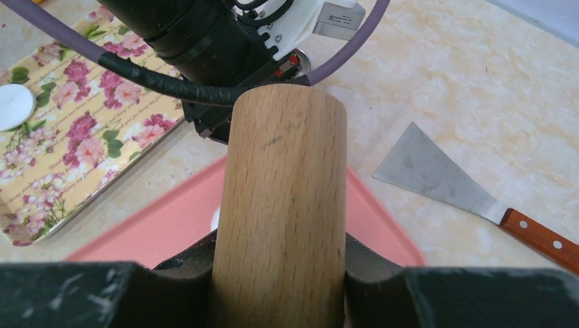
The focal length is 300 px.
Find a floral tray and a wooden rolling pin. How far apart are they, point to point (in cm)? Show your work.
Floral tray: at (99, 119), depth: about 33.9 cm
Wooden rolling pin: at (278, 263), depth: about 6.5 cm
Difference in the image plane: about 23.1 cm
Depth difference = 33.9 - 6.5 = 27.4 cm
Straight-line distance = sqrt(difference in the image plane^2 + depth difference^2) = sqrt(23.1^2 + 27.4^2) = 35.8 cm
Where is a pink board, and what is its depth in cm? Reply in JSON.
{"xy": [169, 225], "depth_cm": 29.9}
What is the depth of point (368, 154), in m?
0.324
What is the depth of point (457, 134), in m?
0.330
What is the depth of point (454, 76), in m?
0.358
